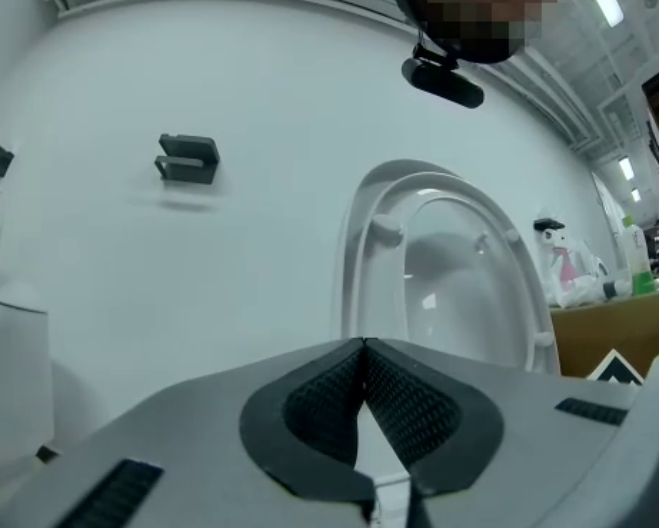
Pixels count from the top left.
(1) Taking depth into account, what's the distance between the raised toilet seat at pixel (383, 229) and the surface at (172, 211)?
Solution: 628 mm
